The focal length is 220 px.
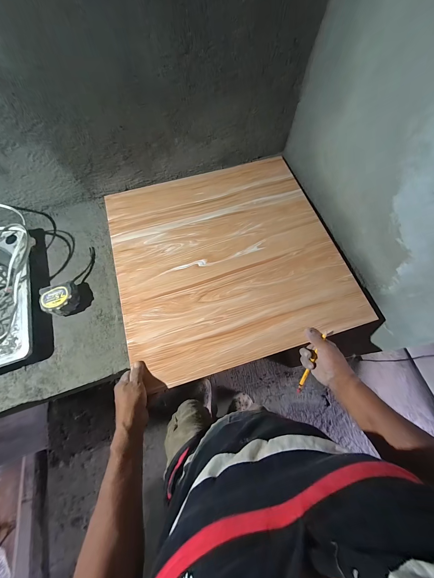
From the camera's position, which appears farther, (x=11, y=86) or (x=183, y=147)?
(x=183, y=147)

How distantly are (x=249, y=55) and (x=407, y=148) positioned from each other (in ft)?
1.37

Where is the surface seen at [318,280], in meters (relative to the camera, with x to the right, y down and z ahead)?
(0.274, -0.023, 0.605)

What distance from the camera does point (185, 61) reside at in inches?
19.47

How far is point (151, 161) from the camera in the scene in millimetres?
686

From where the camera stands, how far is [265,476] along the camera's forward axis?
0.946 ft

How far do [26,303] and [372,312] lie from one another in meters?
0.88

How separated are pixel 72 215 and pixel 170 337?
53.4cm

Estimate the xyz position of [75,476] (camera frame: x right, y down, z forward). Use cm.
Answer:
(-80.8, 106.8, 127.6)

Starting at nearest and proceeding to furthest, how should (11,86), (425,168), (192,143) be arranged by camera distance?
(425,168) → (11,86) → (192,143)

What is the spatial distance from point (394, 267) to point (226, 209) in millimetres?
470

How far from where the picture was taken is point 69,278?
2.084ft

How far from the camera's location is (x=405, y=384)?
1.40 metres

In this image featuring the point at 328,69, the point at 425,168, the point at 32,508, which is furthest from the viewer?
the point at 32,508

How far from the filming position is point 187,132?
63.8 cm

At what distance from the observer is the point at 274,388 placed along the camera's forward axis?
54.93 inches

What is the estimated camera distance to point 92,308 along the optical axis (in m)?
0.60

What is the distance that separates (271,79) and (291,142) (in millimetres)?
195

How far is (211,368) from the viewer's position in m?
0.52

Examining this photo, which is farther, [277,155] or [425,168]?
[277,155]

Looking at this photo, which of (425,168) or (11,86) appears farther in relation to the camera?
(11,86)

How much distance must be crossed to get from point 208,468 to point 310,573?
0.17m

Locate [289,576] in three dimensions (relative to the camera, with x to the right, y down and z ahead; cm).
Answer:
(5.2, 20.5, 15.9)
